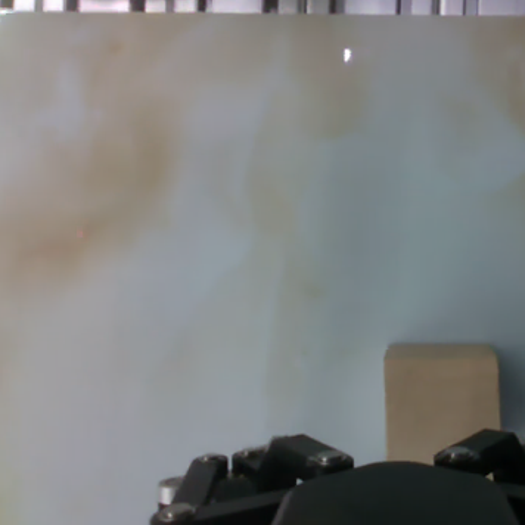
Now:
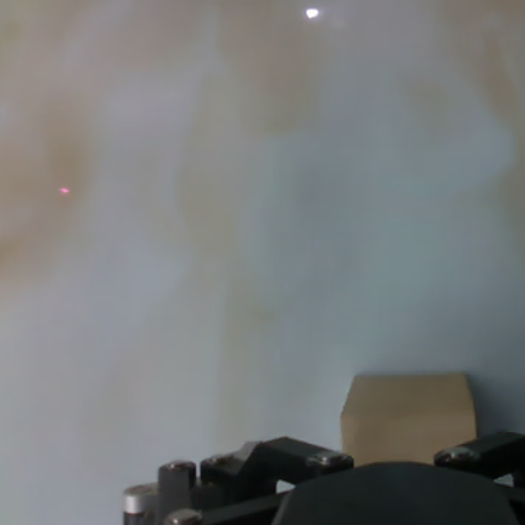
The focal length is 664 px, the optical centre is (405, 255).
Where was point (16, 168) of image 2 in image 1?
[107, 160]
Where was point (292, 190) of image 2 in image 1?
[341, 184]
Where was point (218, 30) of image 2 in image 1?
[285, 50]
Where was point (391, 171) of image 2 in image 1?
[426, 170]
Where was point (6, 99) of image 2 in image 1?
[102, 102]
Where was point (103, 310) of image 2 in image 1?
[172, 283]
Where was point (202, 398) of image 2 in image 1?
[254, 365]
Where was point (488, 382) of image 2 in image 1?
[508, 357]
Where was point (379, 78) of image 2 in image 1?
[418, 92]
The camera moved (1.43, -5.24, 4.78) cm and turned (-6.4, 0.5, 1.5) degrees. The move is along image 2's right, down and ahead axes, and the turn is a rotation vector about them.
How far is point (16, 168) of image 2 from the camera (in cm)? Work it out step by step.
Match in image 1: (107, 160)
Lens distortion: small
With the camera's turn undone = (107, 160) rotated by (6.4, -0.5, -1.5) degrees = (90, 90)
Parallax in y = 90 - 168 = -78 px
Pixels from centre = 90 - 255 = -165 px
Depth = (focal length * move down - pixels from centre * move ahead) / parallax = (664 * (-5.24) - (-165) * 4.78) / (-78) = (-3479.36 - (-788.7)) / (-78) = -2690.66 / (-78) = 34.5 cm
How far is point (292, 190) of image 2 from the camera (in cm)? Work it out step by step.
Match in image 1: (341, 184)
Lens distortion: small
With the camera's turn undone = (341, 184) rotated by (6.4, -0.5, -1.5) degrees = (331, 109)
Parallax in y = 109 - 190 = -81 px
Pixels from centre = 109 - 255 = -146 px
Depth = (focal length * move down - pixels from centre * move ahead) / parallax = (664 * (-5.24) - (-146) * 4.78) / (-81) = (-3479.36 - (-697.88)) / (-81) = -2781.48 / (-81) = 34.3 cm
